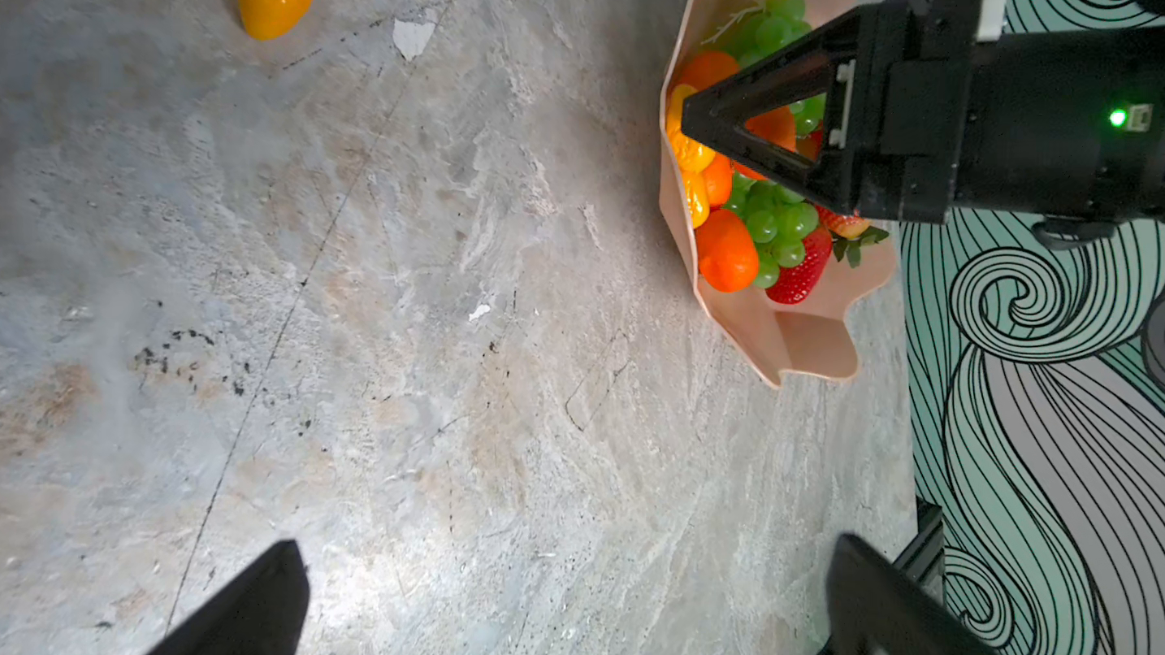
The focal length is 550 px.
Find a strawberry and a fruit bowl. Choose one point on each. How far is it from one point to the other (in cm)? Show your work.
Strawberry: pixel (789, 288), depth ≈ 33.8 cm
Fruit bowl: pixel (784, 336), depth ≈ 31.6 cm
Difference in the image plane ≈ 2.7 cm
Depth difference = 33.8 − 31.6 = 2.2 cm
Distance = √(difference in the image plane² + depth difference²) = √(2.7² + 2.2²) = 3.5 cm
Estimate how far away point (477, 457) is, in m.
0.239
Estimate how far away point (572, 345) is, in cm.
27.7
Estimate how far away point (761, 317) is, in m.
0.322
